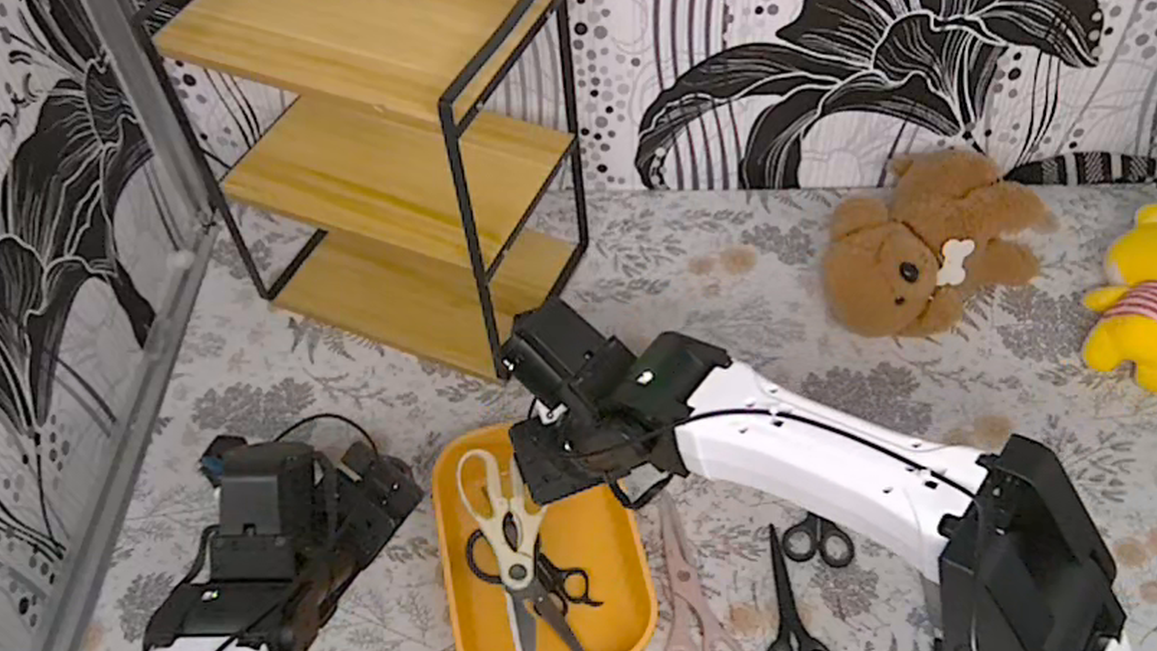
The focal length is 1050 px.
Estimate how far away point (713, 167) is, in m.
1.251
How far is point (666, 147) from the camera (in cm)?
123.3
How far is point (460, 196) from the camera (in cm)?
85.8
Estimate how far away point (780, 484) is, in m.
0.616
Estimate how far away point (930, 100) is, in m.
1.170
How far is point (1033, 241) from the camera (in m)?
1.192
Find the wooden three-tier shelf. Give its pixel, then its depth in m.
(372, 140), 1.044 m
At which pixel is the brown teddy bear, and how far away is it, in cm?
(902, 267), 103.2 cm
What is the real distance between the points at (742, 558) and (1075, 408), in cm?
37.7
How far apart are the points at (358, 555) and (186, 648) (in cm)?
19.5
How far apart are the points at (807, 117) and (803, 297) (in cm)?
21.5
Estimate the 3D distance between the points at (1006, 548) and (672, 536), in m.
0.469
